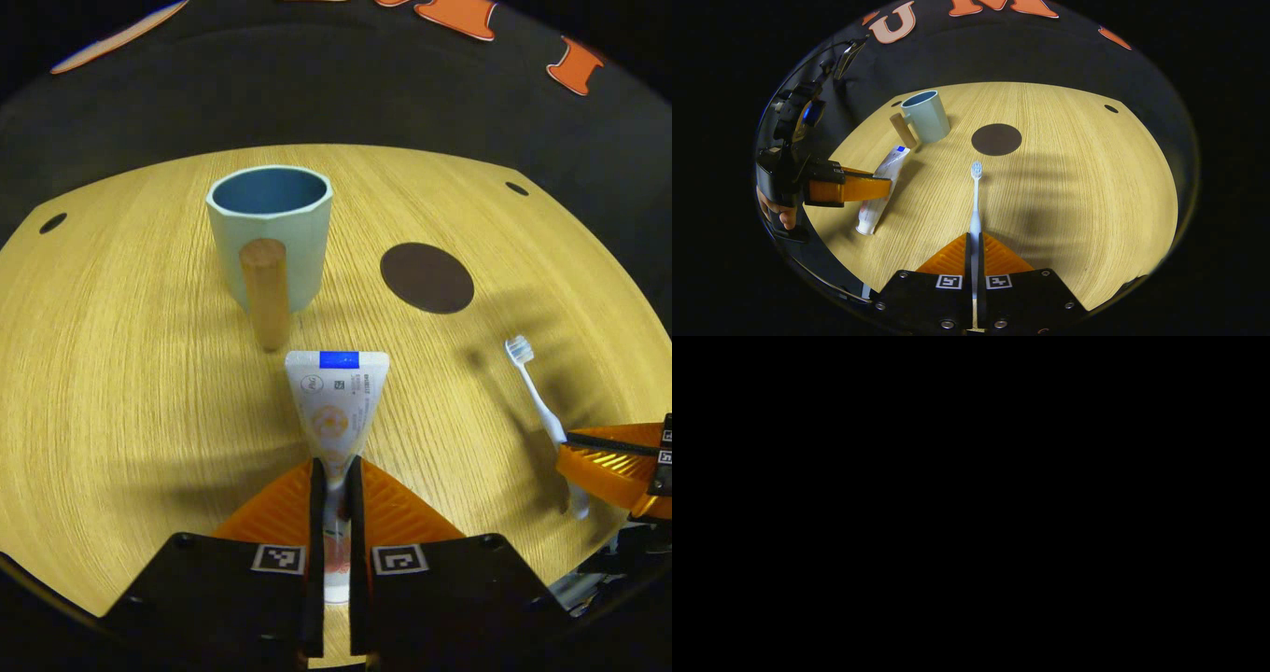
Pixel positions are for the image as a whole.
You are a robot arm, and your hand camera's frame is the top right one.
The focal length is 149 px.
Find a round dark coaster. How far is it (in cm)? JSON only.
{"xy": [996, 139], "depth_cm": 26.9}
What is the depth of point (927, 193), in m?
0.218
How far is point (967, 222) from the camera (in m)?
0.181
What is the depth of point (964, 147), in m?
0.271
